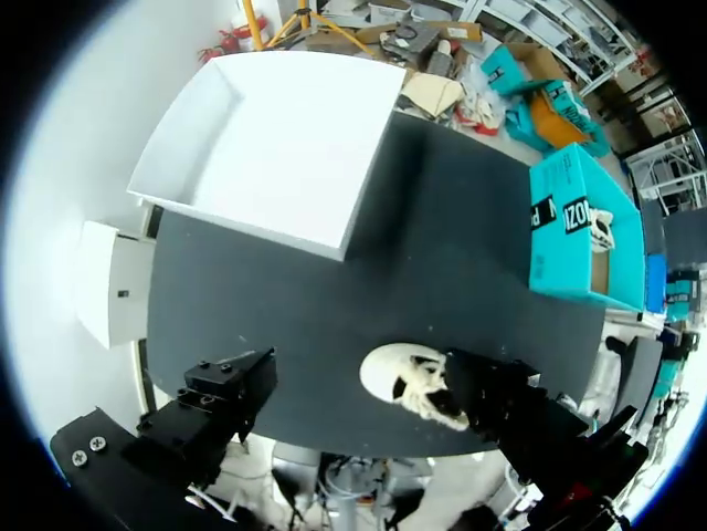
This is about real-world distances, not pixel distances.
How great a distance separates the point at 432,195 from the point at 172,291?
51.5 centimetres

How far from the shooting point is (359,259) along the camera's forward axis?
0.368m

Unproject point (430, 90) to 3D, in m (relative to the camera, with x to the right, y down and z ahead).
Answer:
(0.371, -0.966, 0.921)

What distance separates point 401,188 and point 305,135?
20.2 centimetres

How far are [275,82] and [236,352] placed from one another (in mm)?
507

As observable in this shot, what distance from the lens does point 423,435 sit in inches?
14.38

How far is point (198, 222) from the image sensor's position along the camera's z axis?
0.347 meters

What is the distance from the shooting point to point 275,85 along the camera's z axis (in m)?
0.328

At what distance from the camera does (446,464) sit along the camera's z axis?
111.1 centimetres

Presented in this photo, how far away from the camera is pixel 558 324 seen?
40.0 cm

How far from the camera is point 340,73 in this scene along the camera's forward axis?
0.278m

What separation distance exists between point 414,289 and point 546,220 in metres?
0.304

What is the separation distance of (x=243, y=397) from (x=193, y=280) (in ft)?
1.234

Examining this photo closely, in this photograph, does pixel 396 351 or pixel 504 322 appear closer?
pixel 396 351

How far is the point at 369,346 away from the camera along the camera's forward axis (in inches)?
14.37

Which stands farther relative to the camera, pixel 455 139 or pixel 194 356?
pixel 455 139

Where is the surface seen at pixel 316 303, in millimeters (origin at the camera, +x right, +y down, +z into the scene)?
(-69, 49, 361)

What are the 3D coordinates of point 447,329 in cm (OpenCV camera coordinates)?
(15.1, 9.8, 37.6)

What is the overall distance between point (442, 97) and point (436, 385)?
4.225ft

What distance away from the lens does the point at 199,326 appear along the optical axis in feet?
1.121
